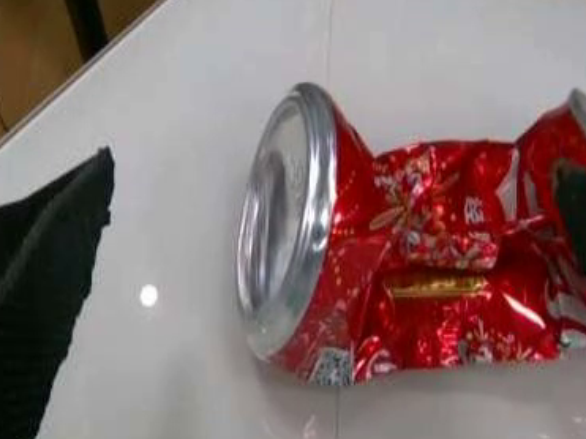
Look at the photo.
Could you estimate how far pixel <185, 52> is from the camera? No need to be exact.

22cm

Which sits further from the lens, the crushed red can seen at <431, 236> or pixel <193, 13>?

pixel <193, 13>

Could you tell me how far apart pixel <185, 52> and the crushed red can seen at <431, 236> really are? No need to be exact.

13cm

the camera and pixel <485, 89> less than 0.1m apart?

no

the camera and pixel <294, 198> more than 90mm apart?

yes

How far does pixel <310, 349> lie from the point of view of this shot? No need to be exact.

14cm

